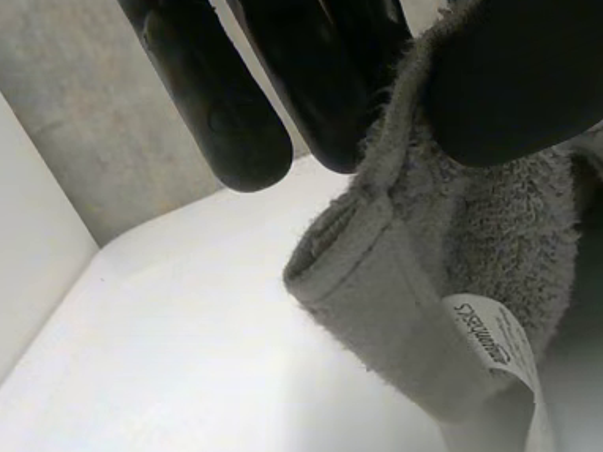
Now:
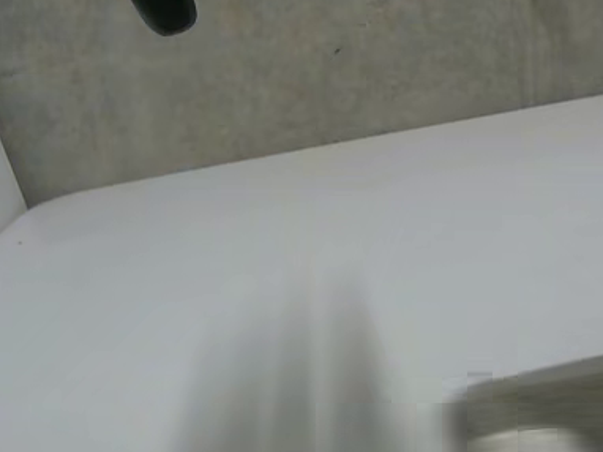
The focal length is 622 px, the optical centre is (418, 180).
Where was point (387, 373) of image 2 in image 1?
out of view
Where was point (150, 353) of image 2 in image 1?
out of view
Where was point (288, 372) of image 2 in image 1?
out of view
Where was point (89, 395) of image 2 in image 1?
out of view
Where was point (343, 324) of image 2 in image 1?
out of view
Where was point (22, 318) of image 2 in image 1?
out of view
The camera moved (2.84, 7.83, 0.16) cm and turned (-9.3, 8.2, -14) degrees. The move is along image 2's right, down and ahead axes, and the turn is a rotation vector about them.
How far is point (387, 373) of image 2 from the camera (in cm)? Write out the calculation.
In image 1: out of view, so can't triangulate
Depth ~ 30.0 cm
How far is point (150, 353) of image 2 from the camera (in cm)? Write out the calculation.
In image 1: out of view, so can't triangulate
Depth ~ 35.0 cm
